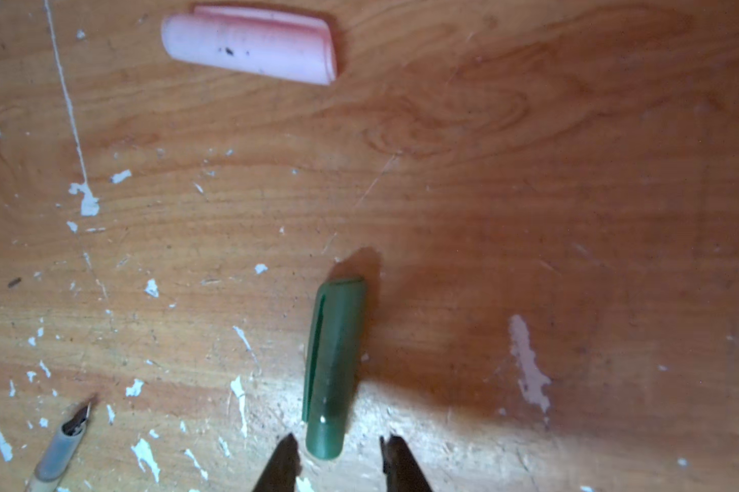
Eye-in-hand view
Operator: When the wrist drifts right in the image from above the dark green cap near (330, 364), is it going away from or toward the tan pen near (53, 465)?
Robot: away from
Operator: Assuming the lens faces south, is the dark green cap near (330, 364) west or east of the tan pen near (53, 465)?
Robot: west
